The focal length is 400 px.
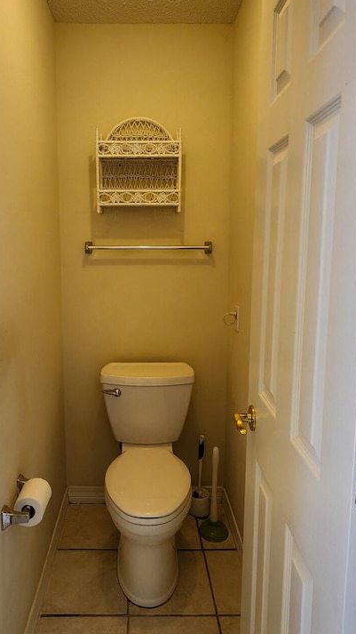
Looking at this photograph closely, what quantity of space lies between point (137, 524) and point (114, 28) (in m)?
2.21

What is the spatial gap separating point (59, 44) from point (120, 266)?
1.14 m

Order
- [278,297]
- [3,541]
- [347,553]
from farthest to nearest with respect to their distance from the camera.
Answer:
[3,541], [278,297], [347,553]

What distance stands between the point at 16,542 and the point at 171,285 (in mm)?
1292

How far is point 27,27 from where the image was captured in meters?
1.37

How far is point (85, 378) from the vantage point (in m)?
2.19

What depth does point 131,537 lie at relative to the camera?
156 centimetres

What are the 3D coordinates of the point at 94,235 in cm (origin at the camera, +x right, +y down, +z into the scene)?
(-44, -43, 205)

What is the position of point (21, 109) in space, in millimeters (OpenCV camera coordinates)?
(-548, -727, 1325)

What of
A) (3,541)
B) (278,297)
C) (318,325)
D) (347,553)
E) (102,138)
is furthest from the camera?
(102,138)

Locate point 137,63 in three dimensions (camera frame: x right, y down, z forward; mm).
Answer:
(-207, -1272, 1915)

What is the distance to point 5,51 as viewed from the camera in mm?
1150

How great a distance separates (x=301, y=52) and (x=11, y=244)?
37.6 inches

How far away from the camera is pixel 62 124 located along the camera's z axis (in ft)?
6.36

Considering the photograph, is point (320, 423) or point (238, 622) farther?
point (238, 622)

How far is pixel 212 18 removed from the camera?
1.86m

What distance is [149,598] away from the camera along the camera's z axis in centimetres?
167

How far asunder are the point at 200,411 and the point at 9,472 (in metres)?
1.20

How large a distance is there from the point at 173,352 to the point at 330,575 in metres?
1.56

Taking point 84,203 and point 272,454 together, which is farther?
point 84,203

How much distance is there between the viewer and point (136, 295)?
2.13m

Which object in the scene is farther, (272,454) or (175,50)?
(175,50)

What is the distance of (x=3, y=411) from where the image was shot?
3.90ft
